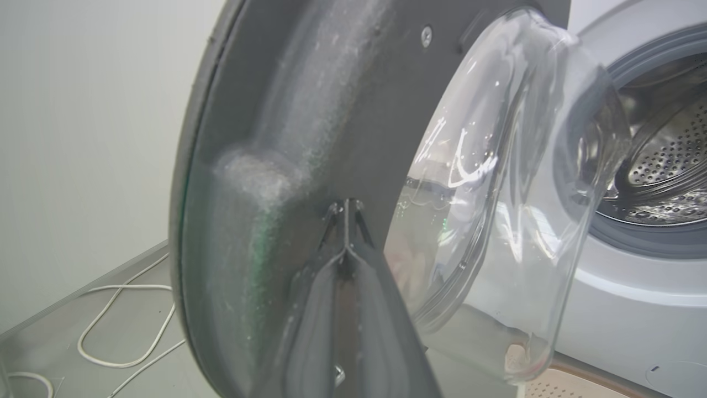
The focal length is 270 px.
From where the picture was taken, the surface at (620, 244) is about 44 cm away.
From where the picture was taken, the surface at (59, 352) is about 63 cm away.
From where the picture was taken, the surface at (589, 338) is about 53 cm away.
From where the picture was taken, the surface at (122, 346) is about 64 cm away.
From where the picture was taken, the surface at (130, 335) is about 67 cm away.
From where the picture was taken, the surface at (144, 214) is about 82 cm away.
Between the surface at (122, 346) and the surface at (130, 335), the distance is 3 cm.
